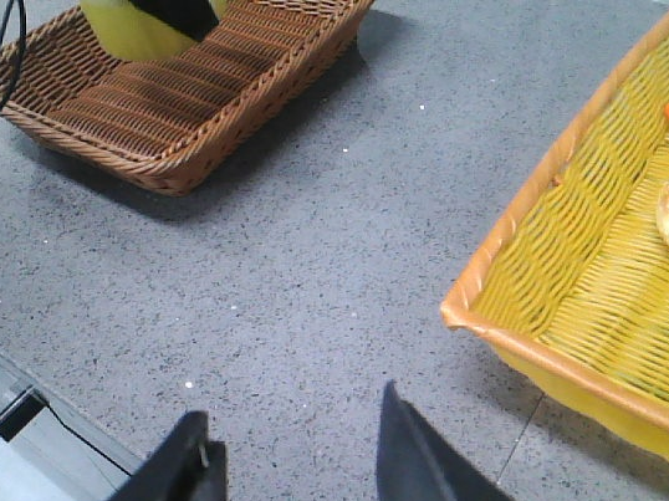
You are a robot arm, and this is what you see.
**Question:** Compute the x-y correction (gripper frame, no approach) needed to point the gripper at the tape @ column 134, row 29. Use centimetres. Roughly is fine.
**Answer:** Shift 12 cm left and 9 cm up.

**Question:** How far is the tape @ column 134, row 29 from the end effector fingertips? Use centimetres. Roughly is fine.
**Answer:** Around 42 cm, I'd say.

